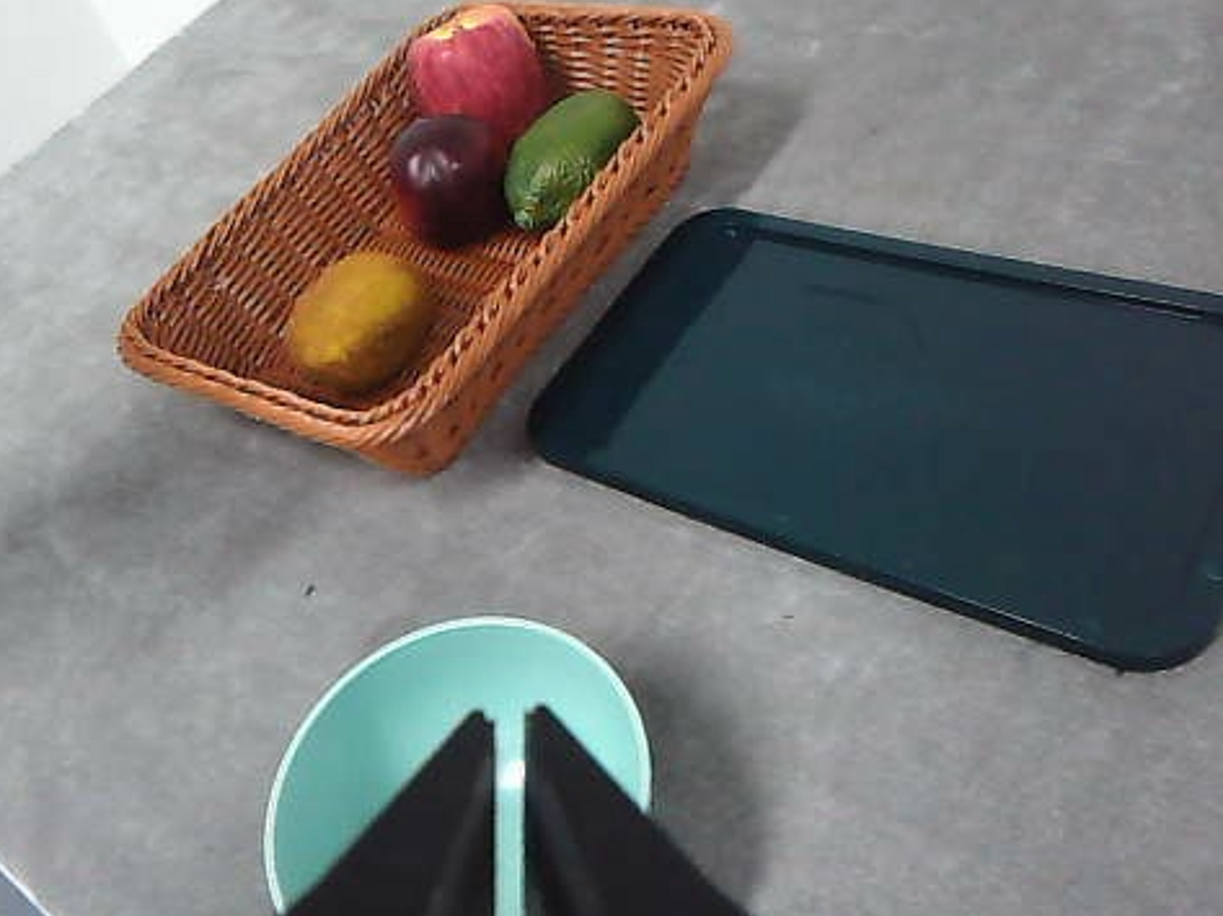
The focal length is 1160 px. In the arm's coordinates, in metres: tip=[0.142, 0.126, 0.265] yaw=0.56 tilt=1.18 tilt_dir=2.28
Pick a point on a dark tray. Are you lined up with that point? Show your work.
Dark tray: at (921, 428)
Spot straight below the gripper: below the image
Error right in the image ~ 0.083 m
Error up in the image ~ 0.258 m
Image right, in the arm's axes = (cos(yaw), sin(yaw)) = (cos(0.56), sin(0.56)) = (0.847, 0.531)
Image up, in the arm's axes = (-sin(yaw), cos(yaw)) = (-0.531, 0.847)
Move = error right * image right + error up * image up = 0.083 * (0.847, 0.531) + 0.258 * (-0.531, 0.847) = (-0.067, 0.263) m
Target = tip + move = (0.142, 0.126) + (-0.067, 0.263) = (0.075, 0.389) m
Distance to move = sqrt((-0.067)**2 + 0.263**2) = 0.271 m
Lined up (within 0.02 m)? 0.271 >= 0.02, so no
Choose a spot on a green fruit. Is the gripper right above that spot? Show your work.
Green fruit: at (564, 156)
Spot straight below the gripper: below the image
Error right in the image ~ -0.033 m
Error up in the image ~ 0.412 m
Image right, in the arm's axes = (cos(yaw), sin(yaw)) = (cos(0.56), sin(0.56)) = (0.847, 0.531)
Image up, in the arm's axes = (-sin(yaw), cos(yaw)) = (-0.531, 0.847)
Move = error right * image right + error up * image up = -0.033 * (0.847, 0.531) + 0.412 * (-0.531, 0.847) = (-0.247, 0.331) m
Target = tip + move = (0.142, 0.126) + (-0.247, 0.331) = (-0.105, 0.457) m
Distance to move = sqrt((-0.247)**2 + 0.331**2) = 0.413 m
Lined up (within 0.02 m)? 0.413 >= 0.02, so no
